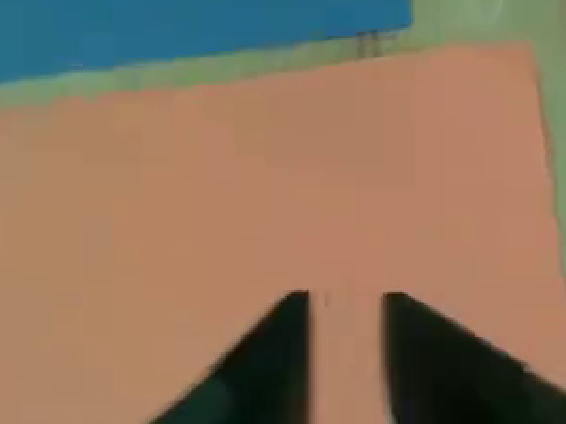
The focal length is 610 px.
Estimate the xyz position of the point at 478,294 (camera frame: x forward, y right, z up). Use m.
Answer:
(0.234, 0.076, -0.032)

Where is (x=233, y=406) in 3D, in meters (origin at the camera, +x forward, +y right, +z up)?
(0.064, -0.005, -0.020)

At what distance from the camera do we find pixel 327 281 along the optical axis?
25.1cm

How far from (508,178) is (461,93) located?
0.045 metres

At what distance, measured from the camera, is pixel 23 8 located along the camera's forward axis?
14.05 inches

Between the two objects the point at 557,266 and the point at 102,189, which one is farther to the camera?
the point at 102,189

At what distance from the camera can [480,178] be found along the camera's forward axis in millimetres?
250

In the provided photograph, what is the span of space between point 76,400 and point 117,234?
0.247 feet

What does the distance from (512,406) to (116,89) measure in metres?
0.288

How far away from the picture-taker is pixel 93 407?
0.257 metres

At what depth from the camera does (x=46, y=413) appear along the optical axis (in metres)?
0.262

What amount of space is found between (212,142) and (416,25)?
10.9 centimetres

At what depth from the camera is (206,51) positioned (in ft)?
1.018

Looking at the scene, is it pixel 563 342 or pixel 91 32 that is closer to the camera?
pixel 563 342

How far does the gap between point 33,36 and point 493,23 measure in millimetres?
246

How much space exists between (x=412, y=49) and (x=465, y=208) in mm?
81

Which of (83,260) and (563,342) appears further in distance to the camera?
(83,260)

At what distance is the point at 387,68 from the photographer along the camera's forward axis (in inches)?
11.00

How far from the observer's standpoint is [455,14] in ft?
0.922

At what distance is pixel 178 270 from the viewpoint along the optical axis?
0.270m

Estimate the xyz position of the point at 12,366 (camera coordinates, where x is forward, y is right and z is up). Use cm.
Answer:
(27.4, -12.2, -7.0)
